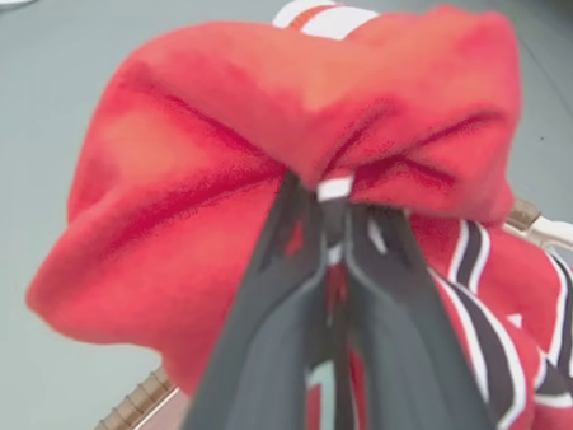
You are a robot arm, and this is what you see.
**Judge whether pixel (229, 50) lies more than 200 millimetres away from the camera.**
no

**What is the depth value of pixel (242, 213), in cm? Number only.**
10.2

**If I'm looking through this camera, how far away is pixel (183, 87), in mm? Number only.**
100

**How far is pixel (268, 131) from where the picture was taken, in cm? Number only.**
8.6

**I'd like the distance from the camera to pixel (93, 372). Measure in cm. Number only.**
44.6

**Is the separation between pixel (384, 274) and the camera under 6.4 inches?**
yes

